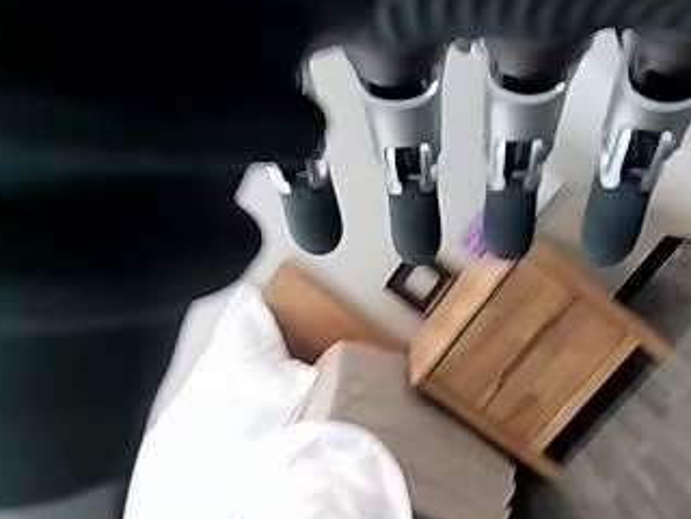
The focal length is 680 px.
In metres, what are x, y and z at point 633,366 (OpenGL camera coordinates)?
(0.637, -0.232, -1.439)

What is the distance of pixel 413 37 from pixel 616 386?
1508 millimetres

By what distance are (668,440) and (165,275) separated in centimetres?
129.2

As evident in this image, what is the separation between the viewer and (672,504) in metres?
1.039

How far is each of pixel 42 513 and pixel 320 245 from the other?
0.458 feet

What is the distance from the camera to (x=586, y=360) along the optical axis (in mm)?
1353

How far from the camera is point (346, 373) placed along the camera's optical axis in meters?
1.360

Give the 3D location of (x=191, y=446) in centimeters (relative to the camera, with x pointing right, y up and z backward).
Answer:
(-33.9, -41.1, -148.4)

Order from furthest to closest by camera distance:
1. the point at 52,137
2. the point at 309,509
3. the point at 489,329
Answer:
the point at 489,329 > the point at 309,509 > the point at 52,137

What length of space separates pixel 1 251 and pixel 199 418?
152.4 cm

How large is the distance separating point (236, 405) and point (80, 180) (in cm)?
146.6

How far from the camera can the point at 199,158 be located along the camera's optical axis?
7.0 centimetres

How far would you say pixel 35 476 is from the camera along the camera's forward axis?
0.245 feet

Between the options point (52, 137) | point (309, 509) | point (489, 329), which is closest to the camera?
point (52, 137)

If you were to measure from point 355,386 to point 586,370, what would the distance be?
1.584 ft

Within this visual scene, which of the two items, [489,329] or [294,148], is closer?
[294,148]

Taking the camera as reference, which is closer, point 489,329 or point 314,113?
point 314,113

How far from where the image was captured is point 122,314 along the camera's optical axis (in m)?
0.071

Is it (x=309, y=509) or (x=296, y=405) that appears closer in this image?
(x=309, y=509)

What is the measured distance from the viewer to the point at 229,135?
70 mm

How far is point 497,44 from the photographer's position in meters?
0.135

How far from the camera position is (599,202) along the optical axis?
0.162m

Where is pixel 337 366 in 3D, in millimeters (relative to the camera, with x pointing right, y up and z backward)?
(-15, -219, -1385)
